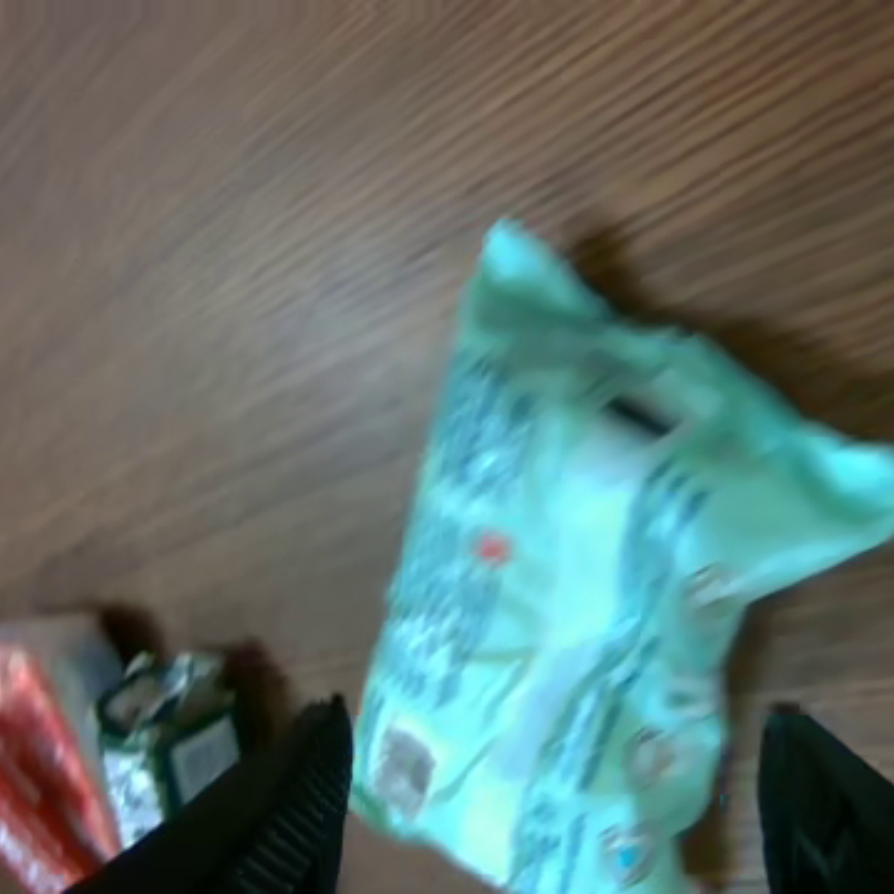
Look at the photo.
1. To slide the package at pixel (167, 716) toward the crinkled teal plastic packet at pixel (636, 492), which way do I push it, right or left, from the camera's view?
right
2. If someone said the crinkled teal plastic packet at pixel (636, 492) is to the right of the package at pixel (167, 716) in this photo, would they be right?
yes
